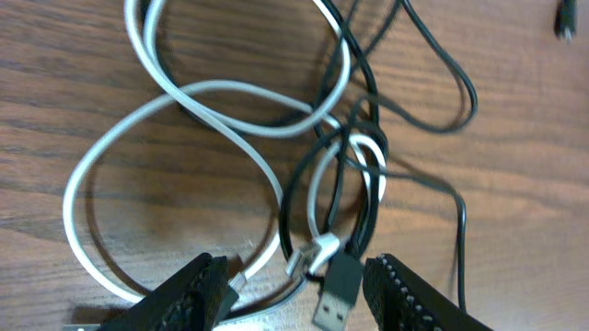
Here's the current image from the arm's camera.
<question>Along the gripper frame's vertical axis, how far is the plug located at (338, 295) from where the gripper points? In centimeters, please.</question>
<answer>Move the gripper 2.5 cm down.</answer>
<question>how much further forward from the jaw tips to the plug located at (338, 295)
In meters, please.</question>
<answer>Close to 0.012 m.</answer>
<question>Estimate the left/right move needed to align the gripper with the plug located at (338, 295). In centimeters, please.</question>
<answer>1.7 cm right.</answer>
